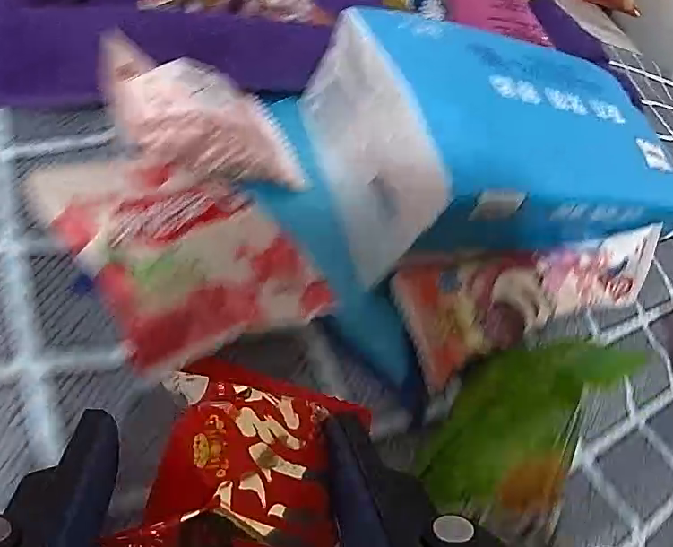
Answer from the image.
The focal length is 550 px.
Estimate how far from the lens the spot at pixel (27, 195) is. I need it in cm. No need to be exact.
15 cm
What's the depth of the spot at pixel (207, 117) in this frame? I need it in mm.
162 mm
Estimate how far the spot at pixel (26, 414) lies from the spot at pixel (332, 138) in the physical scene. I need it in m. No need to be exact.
0.14 m
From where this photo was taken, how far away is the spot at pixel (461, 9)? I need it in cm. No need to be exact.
26 cm
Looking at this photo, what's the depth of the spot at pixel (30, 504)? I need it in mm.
74 mm
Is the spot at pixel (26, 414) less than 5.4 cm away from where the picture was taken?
No
